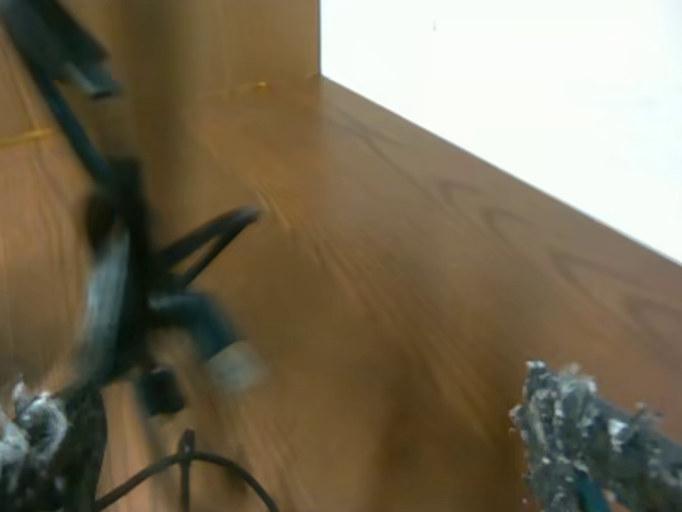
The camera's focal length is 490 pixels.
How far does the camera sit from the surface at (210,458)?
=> Somewhere near 0.391 metres.
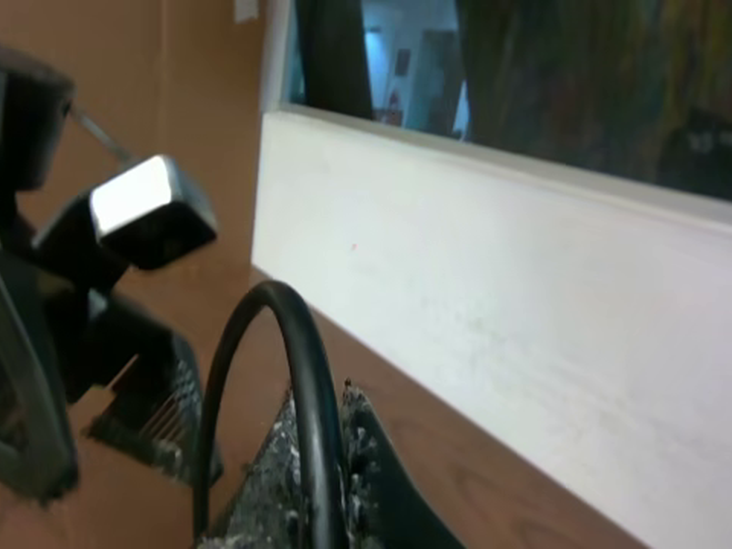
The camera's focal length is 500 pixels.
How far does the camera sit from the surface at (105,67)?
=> Somewhere near 0.834 metres.
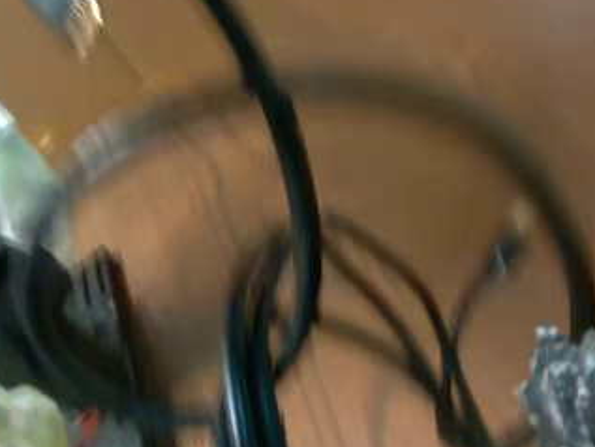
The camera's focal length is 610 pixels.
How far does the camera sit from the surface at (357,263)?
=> Somewhere near 0.493 metres.
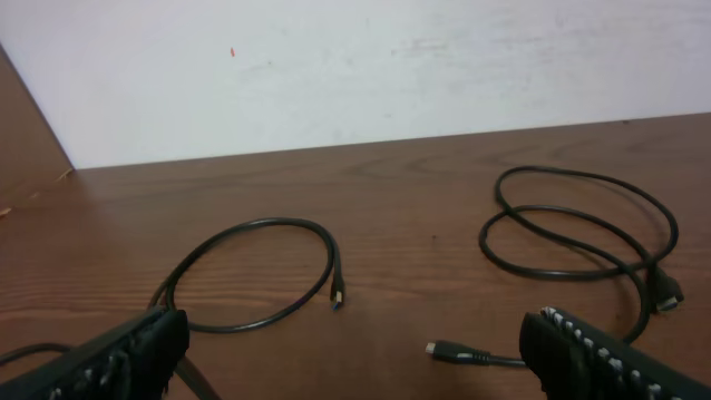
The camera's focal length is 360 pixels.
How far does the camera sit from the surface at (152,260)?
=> Somewhere near 0.413 metres.
